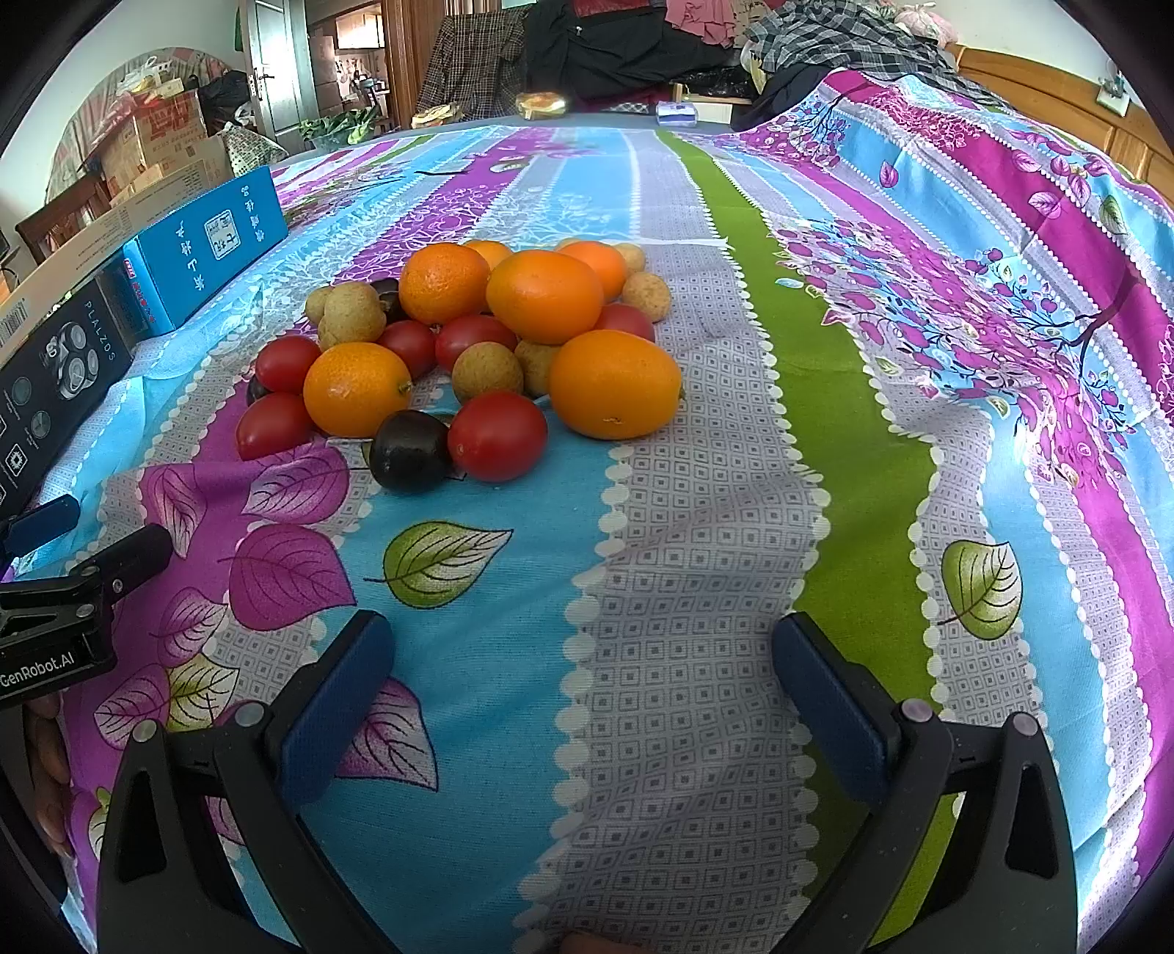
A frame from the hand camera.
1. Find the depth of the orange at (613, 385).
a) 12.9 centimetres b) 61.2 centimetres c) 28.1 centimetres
a) 12.9 centimetres
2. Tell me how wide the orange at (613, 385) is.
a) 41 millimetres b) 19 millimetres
a) 41 millimetres
